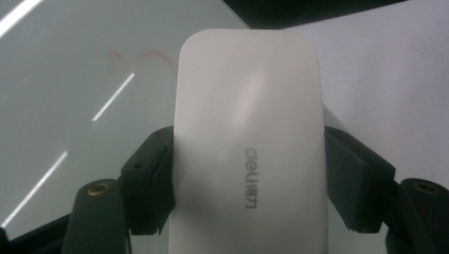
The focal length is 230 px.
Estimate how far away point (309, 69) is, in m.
0.093
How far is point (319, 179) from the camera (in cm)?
8.7
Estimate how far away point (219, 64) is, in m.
0.091
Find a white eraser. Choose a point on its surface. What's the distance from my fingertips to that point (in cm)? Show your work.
Where the fingertips would meet: pixel (244, 142), depth ≈ 11.4 cm
White eraser: pixel (250, 210), depth ≈ 8.2 cm
Ahead = object depth − fingertip depth = 8.2 − 11.4 = -3.2 cm
Right of the fingertips ≈ 0.0 cm
Down from the fingertips ≈ 2.2 cm
Total distance = √(ahead² + right² + down²) = √((-3.2)² + 0.0² + 2.2²) = 3.9 cm
